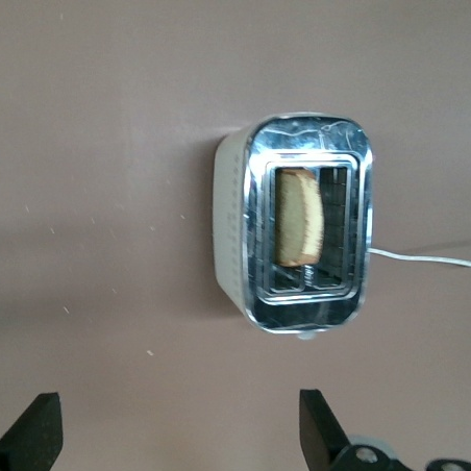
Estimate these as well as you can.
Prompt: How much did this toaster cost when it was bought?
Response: I can't tell the toaster's price from a photo.

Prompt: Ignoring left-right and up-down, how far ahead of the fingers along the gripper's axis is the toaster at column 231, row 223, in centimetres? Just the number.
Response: 32.9

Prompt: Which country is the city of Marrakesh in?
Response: Morocco

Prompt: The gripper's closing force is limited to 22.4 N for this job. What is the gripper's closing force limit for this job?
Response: 22.4 N

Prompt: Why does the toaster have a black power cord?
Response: The toaster's cord is actually white, not black.

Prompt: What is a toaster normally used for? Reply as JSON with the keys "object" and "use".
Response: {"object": "toaster", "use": "browning slices of bread with heat"}

